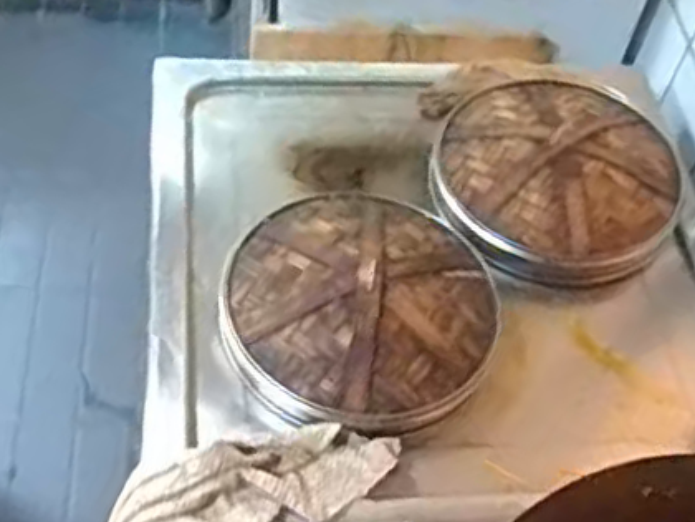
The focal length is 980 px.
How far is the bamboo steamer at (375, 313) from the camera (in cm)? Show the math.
Endpoints: (220, 313), (499, 313)
True size: about 28.1 cm
Size in the image = 499 - 220 = 279 px
Distance from the camera = focal length * true size / size in the image = 980 * 28.1 / 279 = 98.7 cm
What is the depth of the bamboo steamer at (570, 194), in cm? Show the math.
Endpoints: (428, 181), (681, 181)
True size: about 28.7 cm
Size in the image = 681 - 428 = 253 px
Distance from the camera = focal length * true size / size in the image = 980 * 28.7 / 253 = 111.2 cm
